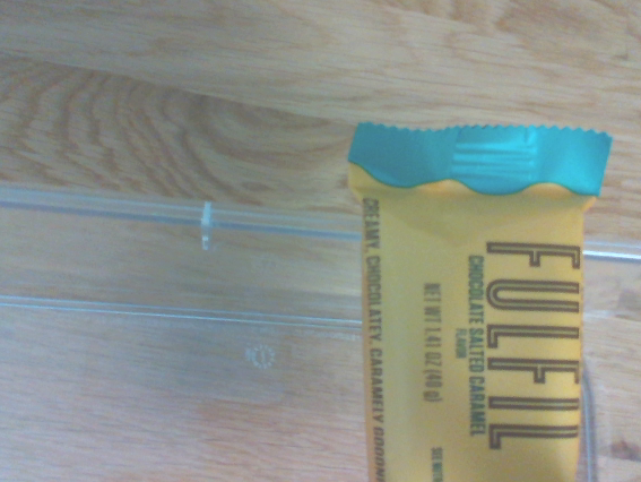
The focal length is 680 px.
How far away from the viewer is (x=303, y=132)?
0.813 ft

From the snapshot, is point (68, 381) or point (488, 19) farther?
point (488, 19)

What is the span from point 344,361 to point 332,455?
3.0cm

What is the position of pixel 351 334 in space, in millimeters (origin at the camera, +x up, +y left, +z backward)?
(-32, -10, -234)

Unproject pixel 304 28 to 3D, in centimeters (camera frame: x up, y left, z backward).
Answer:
(7.9, 0.6, -25.7)

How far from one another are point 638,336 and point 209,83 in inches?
7.10

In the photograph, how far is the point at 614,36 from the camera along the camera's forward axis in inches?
10.98

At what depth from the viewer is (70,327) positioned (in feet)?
0.72

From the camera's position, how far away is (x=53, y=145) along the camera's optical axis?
0.763 ft

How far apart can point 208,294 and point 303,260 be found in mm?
35

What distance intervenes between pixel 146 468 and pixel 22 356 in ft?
0.17

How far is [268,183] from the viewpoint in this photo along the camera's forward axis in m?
0.24

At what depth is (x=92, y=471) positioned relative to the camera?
21.2 centimetres

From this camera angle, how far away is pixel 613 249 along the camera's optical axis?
25.8 cm

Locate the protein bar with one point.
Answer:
(478, 326)

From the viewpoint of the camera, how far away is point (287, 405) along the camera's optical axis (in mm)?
225

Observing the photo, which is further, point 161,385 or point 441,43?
point 441,43
